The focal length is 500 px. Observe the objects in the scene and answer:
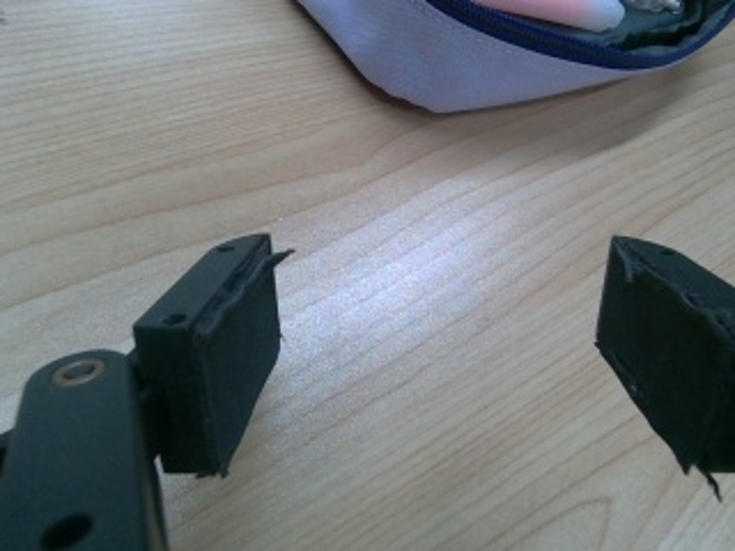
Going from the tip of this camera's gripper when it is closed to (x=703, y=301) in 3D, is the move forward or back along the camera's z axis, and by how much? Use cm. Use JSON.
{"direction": "back", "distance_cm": 4.2}

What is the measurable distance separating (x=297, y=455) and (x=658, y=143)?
194 mm

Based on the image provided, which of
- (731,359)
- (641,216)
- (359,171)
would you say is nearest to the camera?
(731,359)

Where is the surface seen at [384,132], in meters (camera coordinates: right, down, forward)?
(0.006, -0.049, 0.171)

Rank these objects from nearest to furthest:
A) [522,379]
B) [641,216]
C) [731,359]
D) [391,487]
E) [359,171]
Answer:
[731,359]
[391,487]
[522,379]
[359,171]
[641,216]

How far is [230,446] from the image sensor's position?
3.22 inches

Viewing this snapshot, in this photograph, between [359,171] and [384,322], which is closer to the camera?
[384,322]

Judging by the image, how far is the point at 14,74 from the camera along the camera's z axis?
14.9cm

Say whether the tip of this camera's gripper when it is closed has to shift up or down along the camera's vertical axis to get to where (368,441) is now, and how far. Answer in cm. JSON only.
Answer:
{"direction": "down", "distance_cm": 3.4}

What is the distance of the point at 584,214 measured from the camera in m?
0.174

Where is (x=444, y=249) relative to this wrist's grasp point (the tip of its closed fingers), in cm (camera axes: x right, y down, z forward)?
(0.4, -1.5, 4.1)

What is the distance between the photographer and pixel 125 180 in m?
0.140

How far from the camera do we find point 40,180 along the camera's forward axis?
0.135m

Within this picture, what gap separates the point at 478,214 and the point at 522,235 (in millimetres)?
16

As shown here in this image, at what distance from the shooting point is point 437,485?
11.9 centimetres

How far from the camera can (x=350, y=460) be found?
0.386 feet

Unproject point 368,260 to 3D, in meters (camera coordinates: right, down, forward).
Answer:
(0.001, -0.004, 0.145)

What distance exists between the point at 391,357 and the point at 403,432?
2.0 centimetres

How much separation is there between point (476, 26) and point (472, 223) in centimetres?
5.9

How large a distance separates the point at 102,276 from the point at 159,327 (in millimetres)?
66

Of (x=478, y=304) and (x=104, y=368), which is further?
(x=478, y=304)

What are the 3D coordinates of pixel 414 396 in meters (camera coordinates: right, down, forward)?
(0.012, 0.031, 0.128)

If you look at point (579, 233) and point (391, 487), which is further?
point (579, 233)

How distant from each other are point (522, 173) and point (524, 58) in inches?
1.54

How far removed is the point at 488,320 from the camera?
0.144 metres

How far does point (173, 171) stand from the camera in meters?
0.145

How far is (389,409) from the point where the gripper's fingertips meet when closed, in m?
0.034
